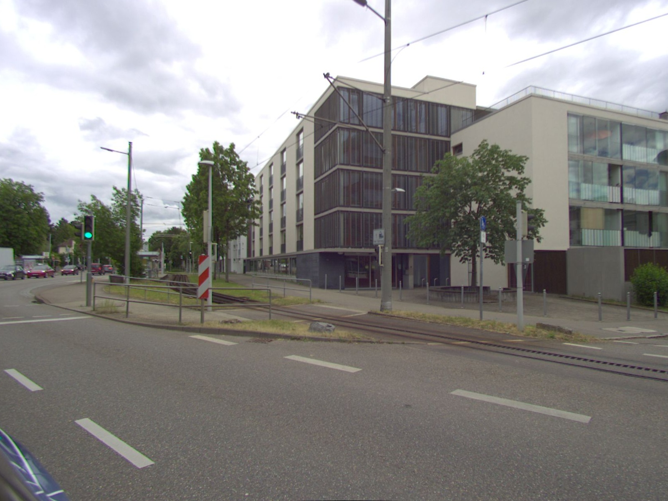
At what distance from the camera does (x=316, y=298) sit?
17.6 meters

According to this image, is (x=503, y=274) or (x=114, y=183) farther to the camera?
(x=114, y=183)

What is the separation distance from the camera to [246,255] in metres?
64.5

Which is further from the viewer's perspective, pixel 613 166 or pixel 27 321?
pixel 613 166

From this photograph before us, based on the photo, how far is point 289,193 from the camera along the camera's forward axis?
40079mm

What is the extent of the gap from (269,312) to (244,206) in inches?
792

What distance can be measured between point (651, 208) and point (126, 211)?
3670 centimetres

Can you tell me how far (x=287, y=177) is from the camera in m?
41.1

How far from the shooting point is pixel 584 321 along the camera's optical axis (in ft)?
40.5

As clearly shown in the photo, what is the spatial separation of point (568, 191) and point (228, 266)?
6043 cm

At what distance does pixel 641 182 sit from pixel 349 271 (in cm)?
2153

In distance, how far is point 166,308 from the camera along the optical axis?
1401cm

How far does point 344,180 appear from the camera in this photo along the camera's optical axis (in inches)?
1084

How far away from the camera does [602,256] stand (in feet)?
62.0

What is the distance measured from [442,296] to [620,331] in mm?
8742

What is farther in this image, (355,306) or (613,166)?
(613,166)

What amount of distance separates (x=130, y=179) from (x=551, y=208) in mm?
27148

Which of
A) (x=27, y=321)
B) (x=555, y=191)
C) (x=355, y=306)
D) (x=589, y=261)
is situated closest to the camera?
(x=27, y=321)

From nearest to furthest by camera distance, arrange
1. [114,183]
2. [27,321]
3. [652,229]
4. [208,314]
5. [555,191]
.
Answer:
[27,321], [208,314], [555,191], [652,229], [114,183]

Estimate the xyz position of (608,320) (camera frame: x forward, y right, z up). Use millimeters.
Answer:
(13077, 8865, -2179)

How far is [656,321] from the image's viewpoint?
12.8 meters

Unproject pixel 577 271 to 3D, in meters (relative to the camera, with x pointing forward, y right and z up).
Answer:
(20.18, 12.07, -1.03)

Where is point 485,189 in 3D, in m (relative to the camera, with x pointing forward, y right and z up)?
(17.99, 6.65, 2.61)
